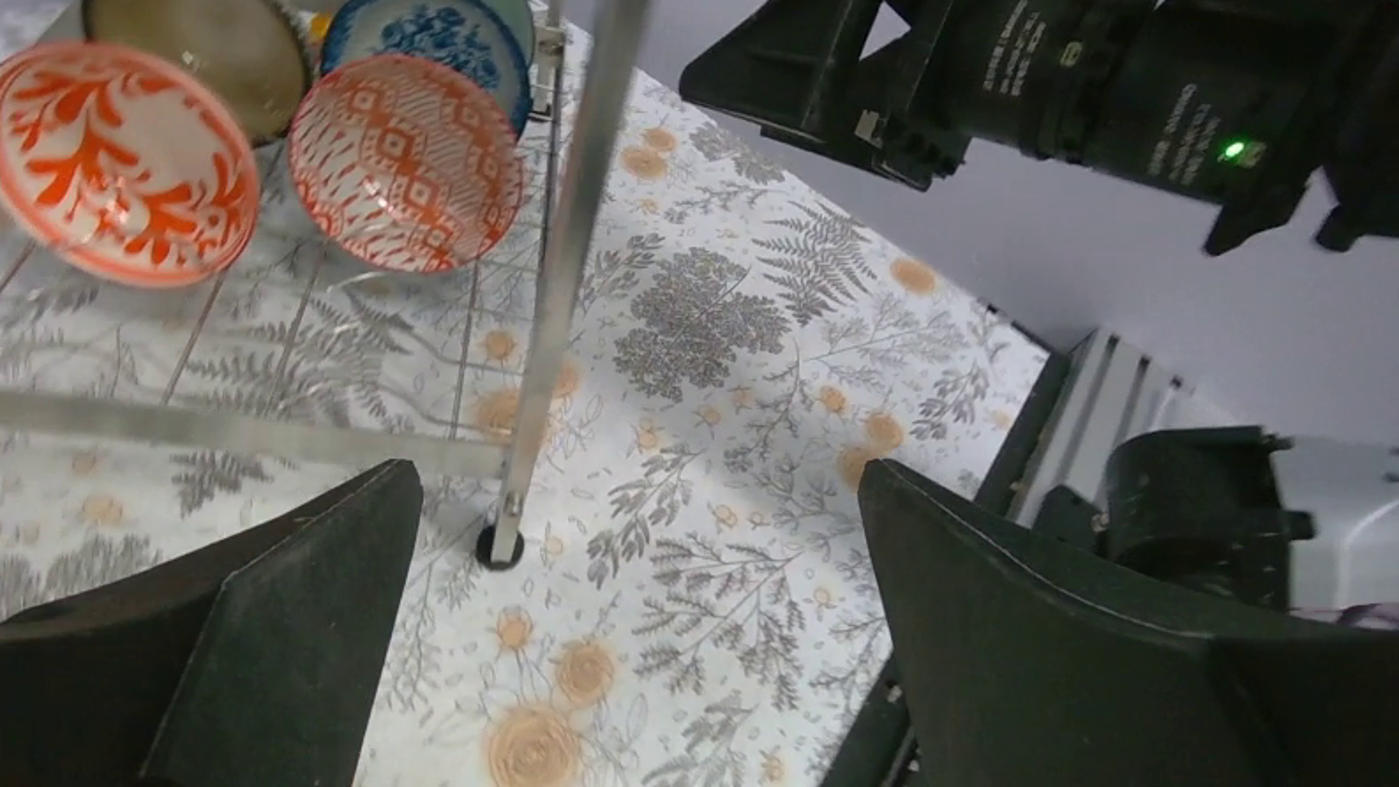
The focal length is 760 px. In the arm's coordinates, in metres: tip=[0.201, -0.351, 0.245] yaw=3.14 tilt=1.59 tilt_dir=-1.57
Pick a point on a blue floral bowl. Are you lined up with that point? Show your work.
Blue floral bowl: at (418, 18)
Where the gripper would land if lowered vertically: (494, 766)
Gap right in the image ≈ -0.109 m
Gap up in the image ≈ 0.352 m
Image right, in the arm's axes = (cos(yaw), sin(yaw)) = (cos(3.14), sin(3.14)) = (-1.000, 0.002)
Image up, in the arm's axes = (-sin(yaw), cos(yaw)) = (-0.002, -1.000)
Move = gap right × image right + gap up × image up = -0.109 × (-1.000, 0.002) + 0.352 × (-0.002, -1.000) = (0.108, -0.352) m
Goal = tip + move = (0.201, -0.351) + (0.108, -0.352) = (0.309, -0.703) m
Length of the move = √(0.108² + (-0.352)²) = 0.368 m
Lined up (within 0.02 m)? 0.368 ≥ 0.02, so no
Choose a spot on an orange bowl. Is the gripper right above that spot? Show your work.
Orange bowl: at (113, 150)
Where the gripper would land if lowered vertically: (494, 766)
Gap right in the image ≈ -0.234 m
Gap up in the image ≈ 0.248 m
Image right, in the arm's axes = (cos(yaw), sin(yaw)) = (cos(3.14), sin(3.14)) = (-1.000, 0.002)
Image up, in the arm's axes = (-sin(yaw), cos(yaw)) = (-0.002, -1.000)
Move = gap right × image right + gap up × image up = -0.234 × (-1.000, 0.002) + 0.248 × (-0.002, -1.000) = (0.234, -0.248) m
Goal = tip + move = (0.201, -0.351) + (0.234, -0.248) = (0.435, -0.599) m
Length of the move = √(0.234² + (-0.248)²) = 0.341 m
Lined up (within 0.02 m)? 0.341 ≥ 0.02, so no
